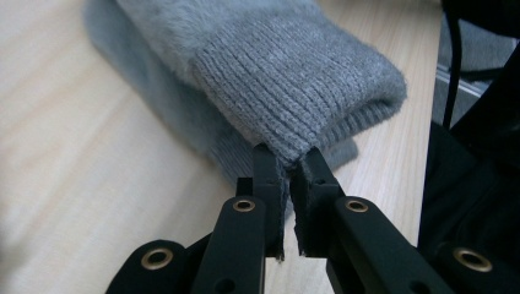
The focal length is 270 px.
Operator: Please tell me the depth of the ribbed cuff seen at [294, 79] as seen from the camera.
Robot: around 4.2 inches
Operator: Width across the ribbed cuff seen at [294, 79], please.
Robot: around 3.4 inches
